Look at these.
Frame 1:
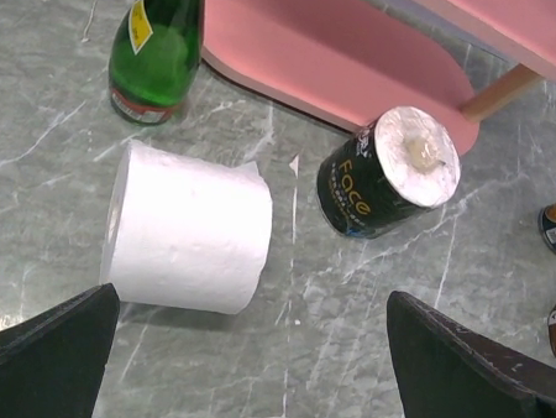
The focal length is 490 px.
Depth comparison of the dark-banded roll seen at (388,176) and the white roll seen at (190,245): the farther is the dark-banded roll.
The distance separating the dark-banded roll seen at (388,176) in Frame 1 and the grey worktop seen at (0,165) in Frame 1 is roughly 12.4 inches.
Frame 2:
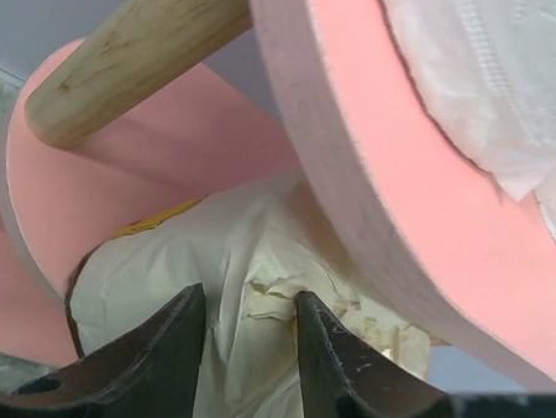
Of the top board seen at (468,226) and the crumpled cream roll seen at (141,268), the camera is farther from the crumpled cream roll.
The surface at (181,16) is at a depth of 5.9 inches.
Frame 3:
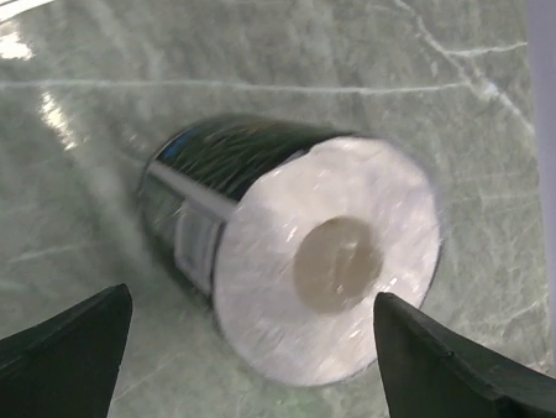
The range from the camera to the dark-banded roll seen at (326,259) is 6.9 inches.
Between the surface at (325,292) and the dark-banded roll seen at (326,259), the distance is 0.5 inches.
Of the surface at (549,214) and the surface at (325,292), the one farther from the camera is the surface at (549,214).
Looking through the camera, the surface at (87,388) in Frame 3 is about 4.4 inches away.
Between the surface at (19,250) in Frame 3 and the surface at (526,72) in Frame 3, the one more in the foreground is the surface at (19,250) in Frame 3.
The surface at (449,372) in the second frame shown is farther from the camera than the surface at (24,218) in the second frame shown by 24.7 inches.
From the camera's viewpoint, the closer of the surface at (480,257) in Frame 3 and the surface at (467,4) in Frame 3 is the surface at (467,4) in Frame 3.
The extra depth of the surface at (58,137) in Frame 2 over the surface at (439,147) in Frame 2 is 3.4 inches.
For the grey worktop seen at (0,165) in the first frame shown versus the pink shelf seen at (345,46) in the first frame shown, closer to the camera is the grey worktop.
